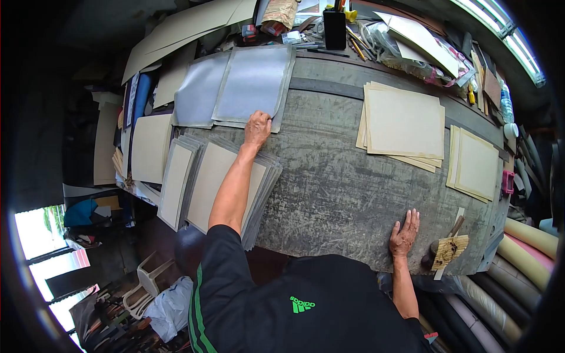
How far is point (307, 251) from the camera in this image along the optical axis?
587mm

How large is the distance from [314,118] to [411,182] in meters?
0.385

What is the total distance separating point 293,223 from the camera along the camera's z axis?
0.590m

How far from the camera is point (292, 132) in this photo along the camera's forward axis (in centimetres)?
56.5

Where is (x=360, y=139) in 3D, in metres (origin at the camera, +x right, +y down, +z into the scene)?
(0.226, -0.145, 0.523)

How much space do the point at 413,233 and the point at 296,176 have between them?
0.442 m

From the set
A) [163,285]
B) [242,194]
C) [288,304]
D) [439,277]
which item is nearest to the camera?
[288,304]

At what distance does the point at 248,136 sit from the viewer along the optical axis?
1.603ft

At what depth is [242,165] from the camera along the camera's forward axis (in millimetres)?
441

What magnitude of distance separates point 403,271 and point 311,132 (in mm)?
529

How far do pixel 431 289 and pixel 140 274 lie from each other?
2830mm

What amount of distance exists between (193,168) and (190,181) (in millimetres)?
47

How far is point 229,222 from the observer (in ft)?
1.201

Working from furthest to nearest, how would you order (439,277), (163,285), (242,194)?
(163,285) → (439,277) → (242,194)

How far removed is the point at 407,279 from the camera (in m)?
0.401

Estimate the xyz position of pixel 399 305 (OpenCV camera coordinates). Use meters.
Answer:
(0.304, 0.327, 0.343)

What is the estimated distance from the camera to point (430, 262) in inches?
17.87

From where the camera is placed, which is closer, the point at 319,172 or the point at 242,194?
the point at 242,194

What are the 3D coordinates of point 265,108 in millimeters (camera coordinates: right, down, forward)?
(-78, -258, 566)

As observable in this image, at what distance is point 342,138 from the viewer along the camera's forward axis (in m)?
0.536

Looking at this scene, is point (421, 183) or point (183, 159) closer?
point (421, 183)

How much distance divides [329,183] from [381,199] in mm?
179
